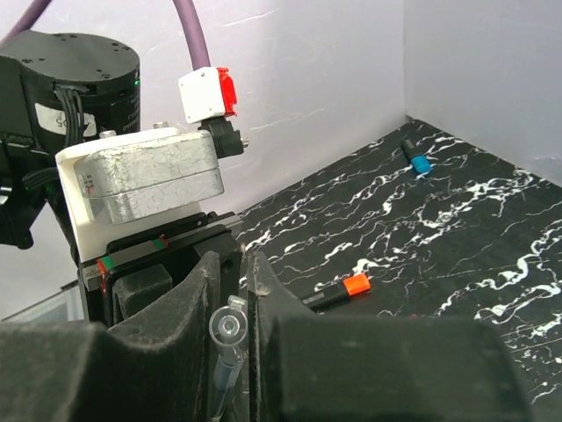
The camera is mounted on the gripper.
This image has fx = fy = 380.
The point at <324, 307> is at a depth of 22.5in.
The point at <467, 272> is at a depth of 22.3in.
The point at <84, 89> is at a depth of 6.5in.
The point at <461, 286> is at a depth of 21.7in.
The point at <159, 288> is at a depth of 6.0in.
The point at <139, 318> is at a depth of 3.1in.
The photo places the point at <483, 112> at a depth of 28.4in.
The estimated distance from the point at <84, 89> to the point at <461, 286> is 21.3in.
